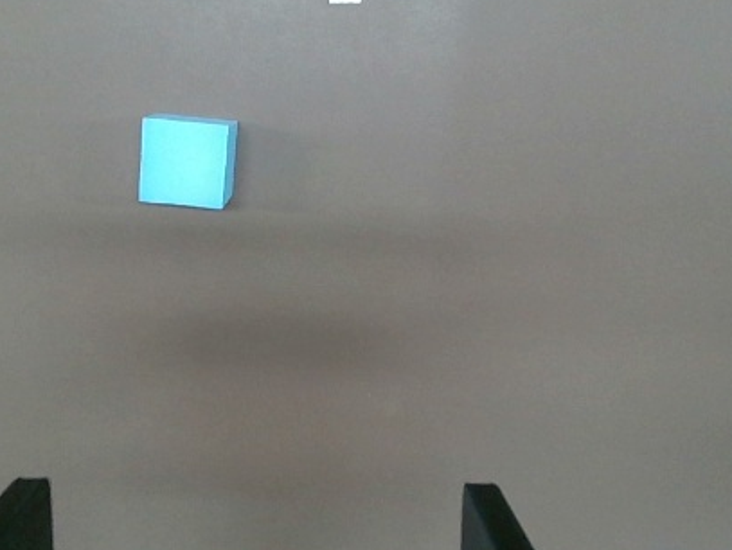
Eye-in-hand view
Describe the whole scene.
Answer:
A single block sits toward the upper left of a plain, mostly empty surface. The two gripper fingers show at the bottom edge, one in the left corner and one right of center. A small white piece of something is just visible at the top edge.
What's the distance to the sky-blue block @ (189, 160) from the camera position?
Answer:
approx. 46.9 cm
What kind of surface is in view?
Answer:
A plain, smooth gray-brown surface
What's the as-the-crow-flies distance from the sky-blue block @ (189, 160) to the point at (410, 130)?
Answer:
approx. 17.6 cm
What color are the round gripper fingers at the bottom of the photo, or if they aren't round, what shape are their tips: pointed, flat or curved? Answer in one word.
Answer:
Flat
